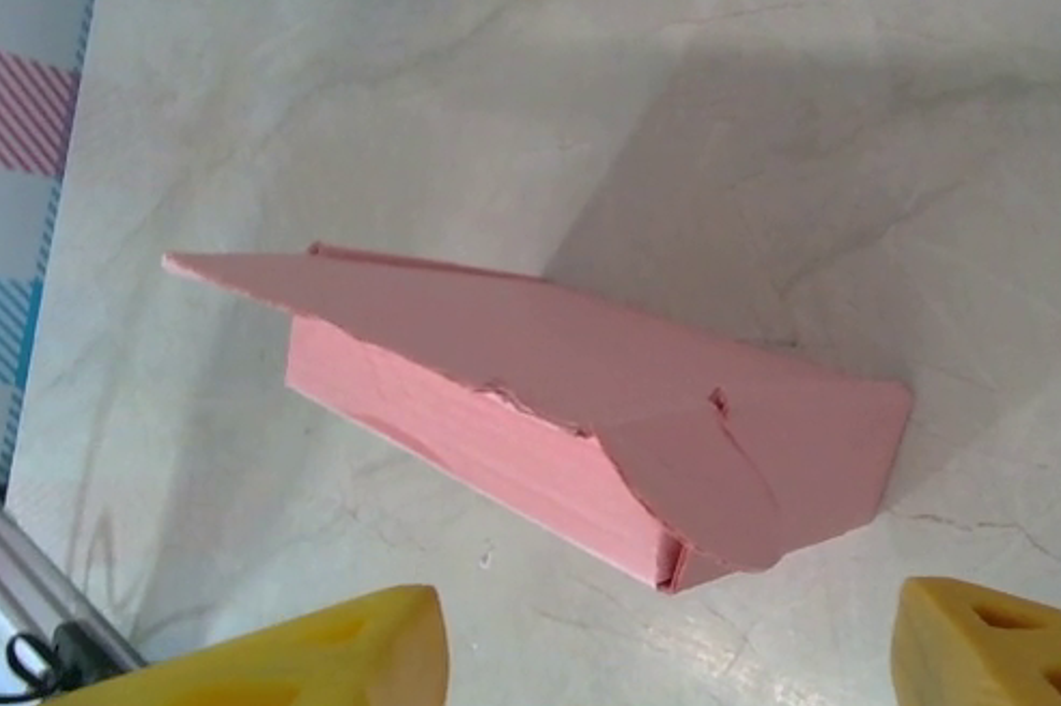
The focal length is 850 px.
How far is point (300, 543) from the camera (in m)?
0.415
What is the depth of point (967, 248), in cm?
23.8
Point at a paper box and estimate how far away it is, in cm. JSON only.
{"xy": [685, 453], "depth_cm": 15.1}
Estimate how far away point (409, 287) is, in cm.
23.7
